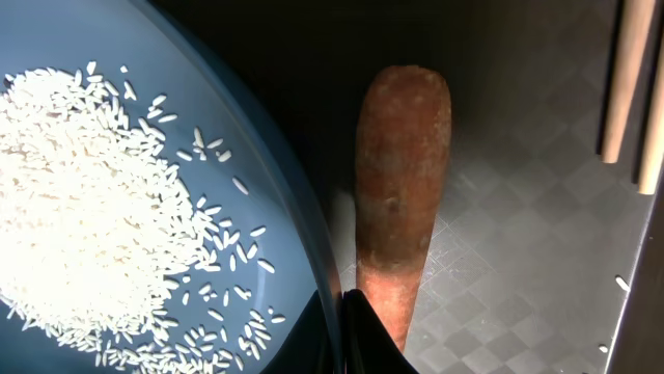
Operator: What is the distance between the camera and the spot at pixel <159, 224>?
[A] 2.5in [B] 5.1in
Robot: B
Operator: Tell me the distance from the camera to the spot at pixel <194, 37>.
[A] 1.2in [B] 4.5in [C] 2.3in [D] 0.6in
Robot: B
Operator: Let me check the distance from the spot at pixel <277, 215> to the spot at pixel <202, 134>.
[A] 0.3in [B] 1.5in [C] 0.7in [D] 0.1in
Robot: B
